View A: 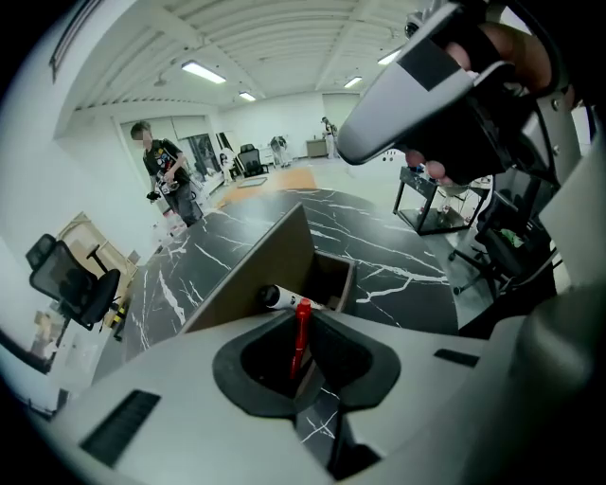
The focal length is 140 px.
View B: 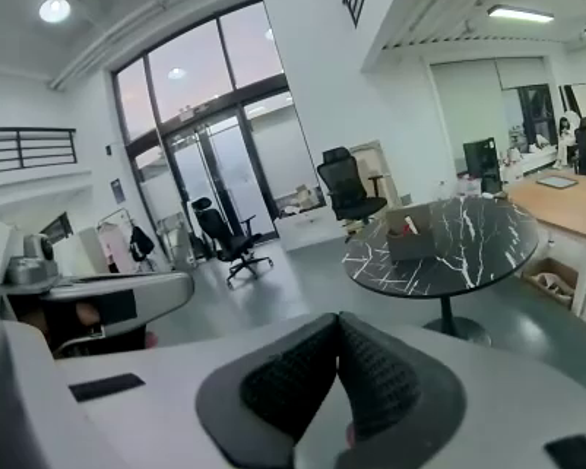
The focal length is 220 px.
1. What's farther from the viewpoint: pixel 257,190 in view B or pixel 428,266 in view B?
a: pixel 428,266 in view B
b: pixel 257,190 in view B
b
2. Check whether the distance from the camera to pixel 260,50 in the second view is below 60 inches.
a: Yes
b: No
b
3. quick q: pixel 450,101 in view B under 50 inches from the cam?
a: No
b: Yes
a
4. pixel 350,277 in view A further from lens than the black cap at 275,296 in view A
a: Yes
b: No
a
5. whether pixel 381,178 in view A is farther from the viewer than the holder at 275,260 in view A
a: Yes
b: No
a
